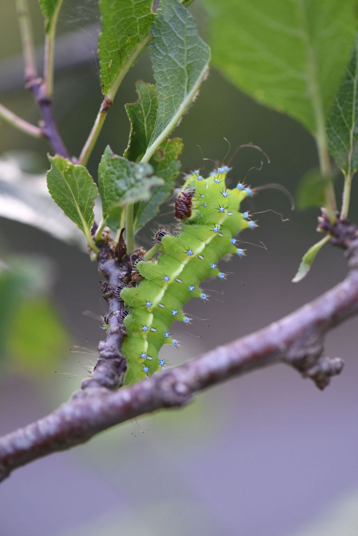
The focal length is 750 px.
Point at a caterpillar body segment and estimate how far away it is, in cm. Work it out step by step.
Pixel: (181, 268)
Endpoints: (125, 382), (227, 168)
Apparent size = sqrt((227 - 125)^2 + (382 - 168)^2) = 237 px
Actual size ≈ 6.8 cm
Depth = focal length * actual size / apparent size = 750 * 6.8 / 237 = 21.5 cm
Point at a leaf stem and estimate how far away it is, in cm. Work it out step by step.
Pixel: (95, 132)
Endpoints: (82, 164), (108, 98)
Apparent size = sqrt((108 - 82)^2 + (164 - 98)^2) = 71 px
Actual size ≈ 1.8 cm
Depth = focal length * actual size / apparent size = 750 * 1.8 / 71 = 19.0 cm
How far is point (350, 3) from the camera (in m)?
0.134
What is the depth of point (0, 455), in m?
0.146
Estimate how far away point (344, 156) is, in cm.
16.7
